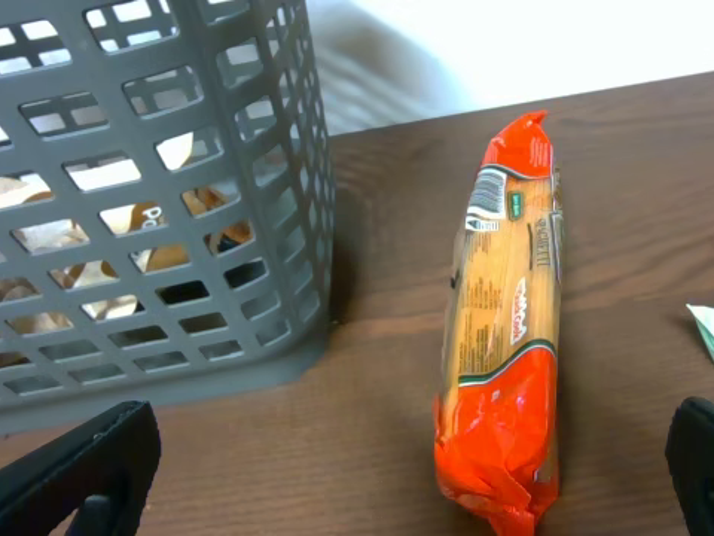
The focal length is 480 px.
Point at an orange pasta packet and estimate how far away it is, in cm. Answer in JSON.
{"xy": [494, 448], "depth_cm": 17.8}
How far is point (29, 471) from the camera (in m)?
0.07
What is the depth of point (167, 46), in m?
0.16
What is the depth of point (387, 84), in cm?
56.5
